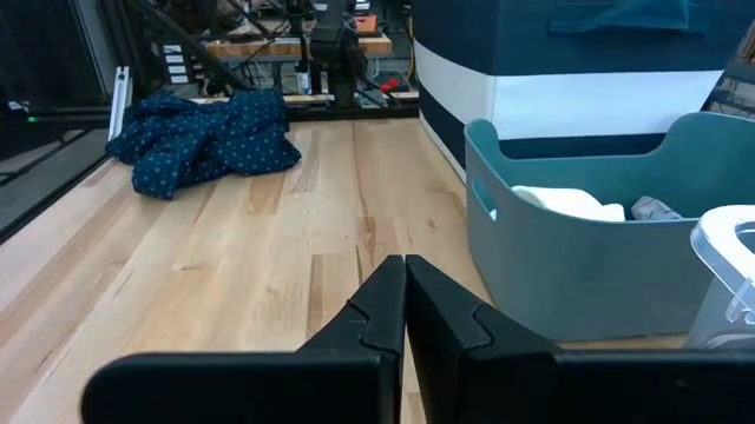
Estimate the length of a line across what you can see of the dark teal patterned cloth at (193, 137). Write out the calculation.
Physical size: about 25.1 cm
Edge pixels: (117, 158), (284, 114)
Apparent size = sqrt((284 - 117)^2 + (158 - 114)^2) = 173 px
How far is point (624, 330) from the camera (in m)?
0.269
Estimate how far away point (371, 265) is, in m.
0.361
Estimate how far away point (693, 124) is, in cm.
37.7
